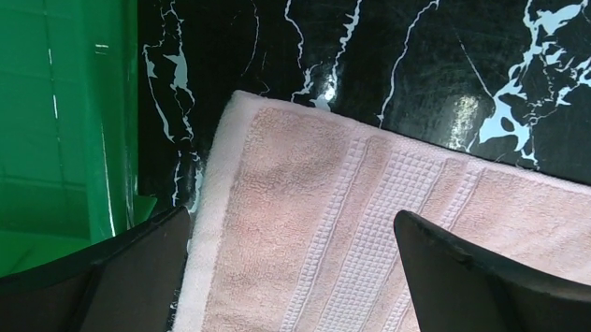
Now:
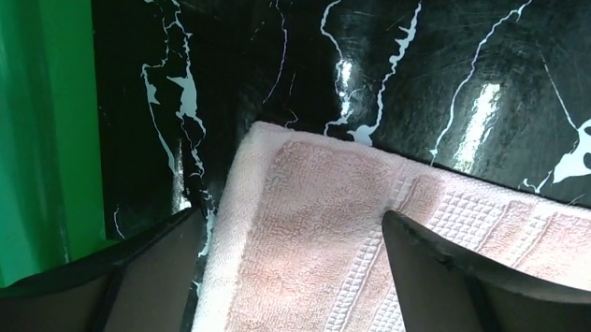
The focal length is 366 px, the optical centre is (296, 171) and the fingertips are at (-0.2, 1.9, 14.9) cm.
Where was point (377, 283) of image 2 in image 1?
[342, 235]
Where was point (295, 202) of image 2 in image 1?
[270, 159]
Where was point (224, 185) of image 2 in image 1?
[211, 146]
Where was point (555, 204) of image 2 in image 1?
[483, 161]
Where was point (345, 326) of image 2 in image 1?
[316, 277]
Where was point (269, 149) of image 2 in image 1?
[247, 113]
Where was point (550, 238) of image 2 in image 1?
[481, 190]
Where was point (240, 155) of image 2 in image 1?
[224, 119]
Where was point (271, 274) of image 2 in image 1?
[251, 226]
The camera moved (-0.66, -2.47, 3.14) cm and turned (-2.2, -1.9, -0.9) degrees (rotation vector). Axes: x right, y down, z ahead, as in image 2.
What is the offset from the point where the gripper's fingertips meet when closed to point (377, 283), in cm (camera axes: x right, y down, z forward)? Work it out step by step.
Same point in image 1: (342, 235)
Lens distortion: small
Without the rotation = (342, 235) rotated by (2.2, 1.9, 0.9) degrees = (353, 222)
Disparity in y = 222 - 283 = -61 px
Pixels from centre = 222 - 171 = 51 px
Depth = (focal length * move down - pixels from centre * move ahead) / disparity = (366 * (-2.47) - 51 * 3.14) / (-61) = (-904.02 - 160.14) / (-61) = -1064.16 / (-61) = 17.4 cm
Right of the camera = (x - centre x) * depth / focal length = (377 - 296) * 17.4 / 366 = 3.9 cm
Down from the camera = (y - centre y) * depth / focal length = (283 - 171) * 17.4 / 366 = 5.3 cm
From the fingertips = (right, down, depth) - fingertips = (3.9, 5.3, 17.4) - (-0.2, 1.9, 14.9) = (4.1, 3.4, 2.5) cm
Between the fingers? no
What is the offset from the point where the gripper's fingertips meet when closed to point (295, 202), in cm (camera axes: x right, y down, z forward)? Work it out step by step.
Same point in image 1: (270, 159)
Lens distortion: small
Without the rotation = (270, 159) rotated by (2.2, 1.9, 0.9) degrees = (282, 145)
Disparity in y = 145 - 202 = -57 px
Pixels from centre = 145 - 171 = -26 px
Depth = (focal length * move down - pixels from centre * move ahead) / disparity = (366 * (-2.47) - (-26) * 3.14) / (-57) = (-904.02 - (-81.64)) / (-57) = -822.38 / (-57) = 14.4 cm
Right of the camera = (x - centre x) * depth / focal length = (295 - 296) * 14.4 / 366 = 0.0 cm
Down from the camera = (y - centre y) * depth / focal length = (202 - 171) * 14.4 / 366 = 1.2 cm
From the fingertips = (right, down, depth) - fingertips = (0.0, 1.2, 14.4) - (-0.2, 1.9, 14.9) = (0.2, -0.7, -0.5) cm
Between the fingers? yes
